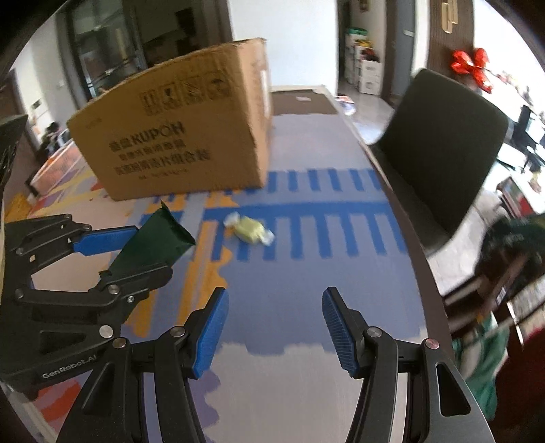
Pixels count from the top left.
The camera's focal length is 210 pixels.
Operator: Determine the physical width of the pale yellow wrapped candy at (x=249, y=229).
Robot: around 0.022 m
Operator: Which has the lower depth value, the pale yellow wrapped candy at (x=249, y=229) or the mat at (x=290, y=290)?
Robot: the mat
Operator: For this image, determine the depth of the cardboard box at (x=177, y=126).
Robot: around 0.153 m
